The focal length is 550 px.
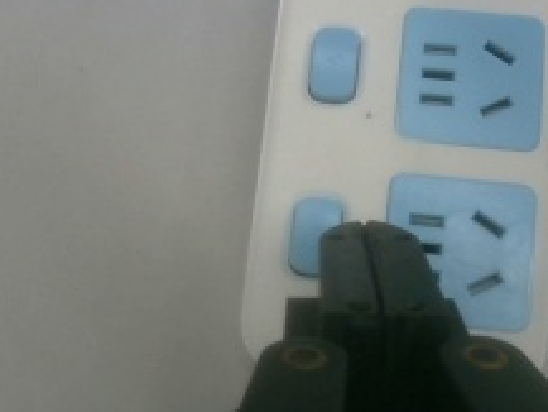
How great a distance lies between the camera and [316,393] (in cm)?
6.5

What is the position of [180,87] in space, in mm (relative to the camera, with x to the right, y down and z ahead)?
(-28, -36, 169)

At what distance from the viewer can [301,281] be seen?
12.7 centimetres

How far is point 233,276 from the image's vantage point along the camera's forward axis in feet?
0.516

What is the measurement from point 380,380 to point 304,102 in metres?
0.076

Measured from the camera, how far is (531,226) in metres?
0.122

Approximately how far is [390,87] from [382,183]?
0.94 inches

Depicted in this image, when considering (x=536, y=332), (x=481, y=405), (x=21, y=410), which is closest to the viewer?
(x=481, y=405)

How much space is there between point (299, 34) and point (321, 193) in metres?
0.041

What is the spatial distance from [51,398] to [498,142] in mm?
138

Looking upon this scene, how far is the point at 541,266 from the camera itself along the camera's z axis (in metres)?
0.121

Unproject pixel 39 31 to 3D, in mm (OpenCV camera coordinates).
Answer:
(-72, -54, 177)

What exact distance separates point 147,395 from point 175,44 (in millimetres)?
104

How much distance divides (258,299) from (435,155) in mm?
54

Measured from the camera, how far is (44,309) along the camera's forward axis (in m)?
0.161

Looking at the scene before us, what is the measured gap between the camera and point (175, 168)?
0.165 metres

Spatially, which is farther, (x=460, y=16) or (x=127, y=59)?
(x=127, y=59)

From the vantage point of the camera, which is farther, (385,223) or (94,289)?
(94,289)

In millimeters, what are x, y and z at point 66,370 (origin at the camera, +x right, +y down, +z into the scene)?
(-58, 47, 157)

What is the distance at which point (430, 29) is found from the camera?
13.4 cm

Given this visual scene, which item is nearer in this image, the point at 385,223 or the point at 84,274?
the point at 385,223

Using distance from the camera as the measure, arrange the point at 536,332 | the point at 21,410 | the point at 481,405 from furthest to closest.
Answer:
the point at 21,410 > the point at 536,332 > the point at 481,405

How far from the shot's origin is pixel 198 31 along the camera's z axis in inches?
6.76
